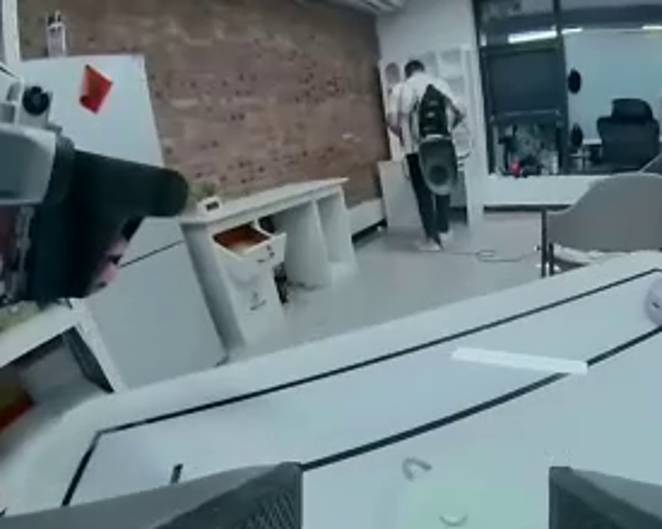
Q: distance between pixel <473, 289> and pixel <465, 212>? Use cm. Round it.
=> Best guess: 224 cm.
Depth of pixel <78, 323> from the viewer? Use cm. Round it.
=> About 128 cm from the camera.
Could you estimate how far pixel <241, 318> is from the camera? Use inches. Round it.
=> The depth is 82 in.
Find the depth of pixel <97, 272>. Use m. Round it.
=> 0.20 m.
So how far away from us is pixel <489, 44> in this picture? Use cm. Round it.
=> It's roughly 358 cm from the lens.
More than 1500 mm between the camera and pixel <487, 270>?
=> Yes.
